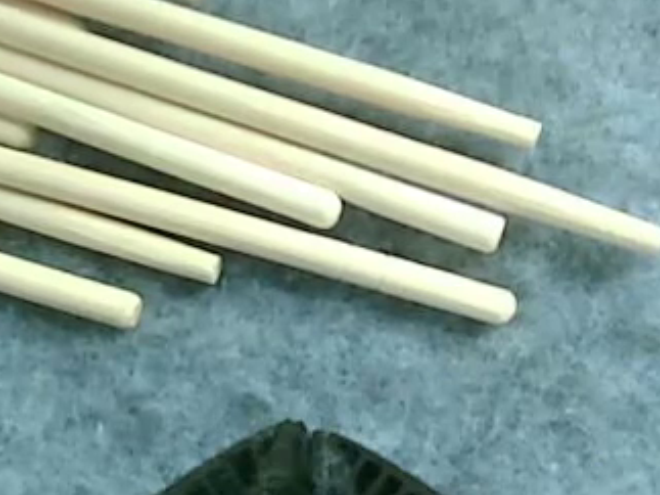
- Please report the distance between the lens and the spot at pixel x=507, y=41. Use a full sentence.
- The spot at pixel x=507, y=41 is at a depth of 15 cm.
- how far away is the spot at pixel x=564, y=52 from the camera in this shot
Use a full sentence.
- In this image, the depth of the spot at pixel x=564, y=52 is roughly 15 cm.
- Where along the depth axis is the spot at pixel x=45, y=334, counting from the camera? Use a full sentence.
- From where the picture was taken, the spot at pixel x=45, y=334 is about 14 cm away.
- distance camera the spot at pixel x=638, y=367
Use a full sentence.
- Looking through the camera, the spot at pixel x=638, y=367 is about 14 cm away.
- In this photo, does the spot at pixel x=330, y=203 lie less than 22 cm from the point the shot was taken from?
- Yes.
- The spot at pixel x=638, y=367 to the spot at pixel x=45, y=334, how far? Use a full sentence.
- The Euclidean distance from the spot at pixel x=638, y=367 to the spot at pixel x=45, y=334 measures 9 cm.
